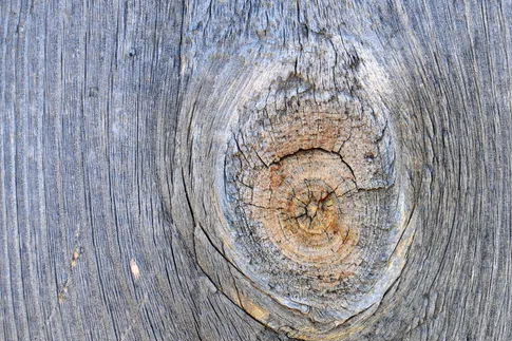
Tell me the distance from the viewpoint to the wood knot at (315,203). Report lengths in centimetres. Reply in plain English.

The camera is separated from the wood knot at (315,203) by 17.7 cm.

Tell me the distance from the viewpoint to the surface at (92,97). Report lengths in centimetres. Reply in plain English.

The camera is separated from the surface at (92,97) by 19.0 cm.

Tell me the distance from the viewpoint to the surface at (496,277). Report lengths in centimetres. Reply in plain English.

The camera is separated from the surface at (496,277) by 19.1 cm.

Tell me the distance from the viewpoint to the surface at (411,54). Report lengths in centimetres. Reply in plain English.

The camera is separated from the surface at (411,54) by 18.4 cm.

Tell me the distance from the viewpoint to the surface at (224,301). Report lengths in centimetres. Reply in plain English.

The camera is separated from the surface at (224,301) by 18.9 cm.

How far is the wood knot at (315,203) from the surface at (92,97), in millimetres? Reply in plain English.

As the crow flies, the wood knot at (315,203) to the surface at (92,97) is 57 mm.

